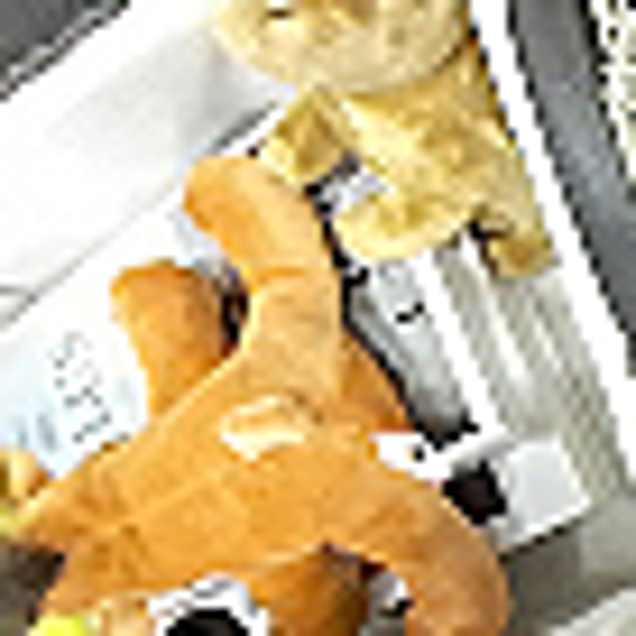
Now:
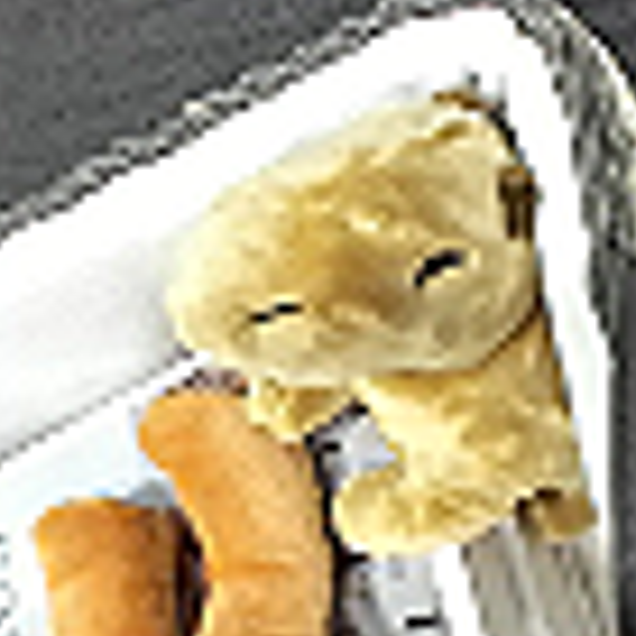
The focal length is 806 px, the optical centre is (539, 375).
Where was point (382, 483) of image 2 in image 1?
[370, 202]
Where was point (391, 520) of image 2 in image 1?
[378, 224]
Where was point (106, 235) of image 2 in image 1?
[147, 33]
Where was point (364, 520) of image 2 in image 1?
[358, 226]
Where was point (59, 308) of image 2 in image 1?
[112, 116]
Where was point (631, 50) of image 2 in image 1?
out of view
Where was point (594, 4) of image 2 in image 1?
out of view
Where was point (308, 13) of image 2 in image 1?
out of view
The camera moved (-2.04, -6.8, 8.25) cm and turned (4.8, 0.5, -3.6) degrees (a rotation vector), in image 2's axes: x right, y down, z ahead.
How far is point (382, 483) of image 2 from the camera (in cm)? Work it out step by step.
Same point in image 1: (370, 202)
Lens distortion: small
With the camera's turn undone = (370, 202) rotated by (-4.8, -0.5, 3.6) degrees = (374, 261)
Parallax in y = 261 − 483 = -222 px
Pixels from centre = 261 − 375 = -114 px
Depth = (focal length × move down − pixels from centre × move ahead) ÷ parallax = (806 × (-6.8) − (-114) × 8.25) ÷ (-222) = (-5480.8 − (-940.5)) ÷ (-222) = -4540.3 ÷ (-222) = 20.5 cm
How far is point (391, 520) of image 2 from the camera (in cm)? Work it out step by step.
Same point in image 1: (378, 224)
Lens distortion: small
With the camera's turn undone = (378, 224) rotated by (-4.8, -0.5, 3.6) degrees = (380, 283)
Parallax in y = 283 − 520 = -237 px
Pixels from centre = 283 − 375 = -92 px
Depth = (focal length × move down − pixels from centre × move ahead) ÷ parallax = (806 × (-6.8) − (-92) × 8.25) ÷ (-237) = (-5480.8 − (-759)) ÷ (-237) = -4721.8 ÷ (-237) = 19.9 cm
